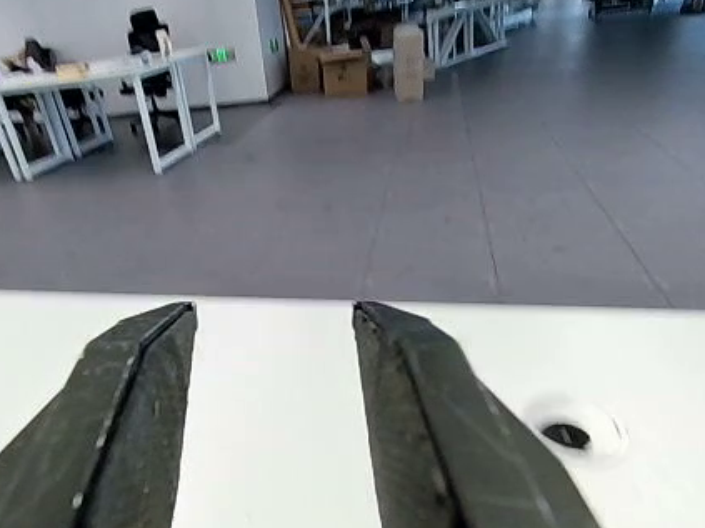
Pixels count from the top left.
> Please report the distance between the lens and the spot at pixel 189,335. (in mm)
roughly 88 millimeters
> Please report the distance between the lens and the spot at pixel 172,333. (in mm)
roughly 77 millimeters
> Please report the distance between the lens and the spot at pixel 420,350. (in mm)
roughly 73 millimeters
